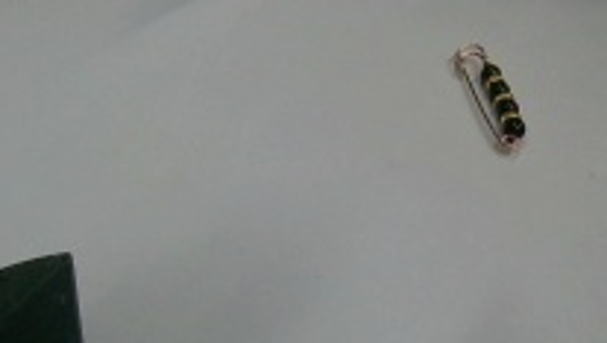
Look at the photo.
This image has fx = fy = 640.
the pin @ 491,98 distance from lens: 9.0 inches
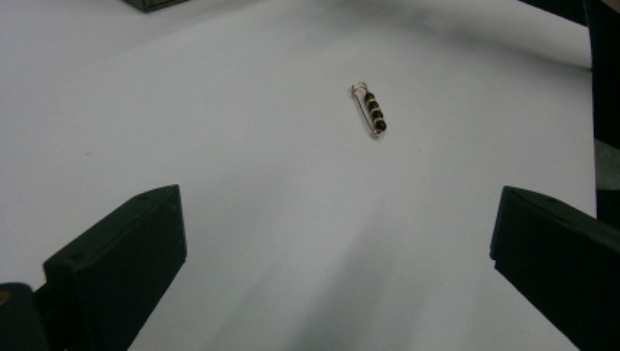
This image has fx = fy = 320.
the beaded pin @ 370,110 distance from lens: 8.7 inches
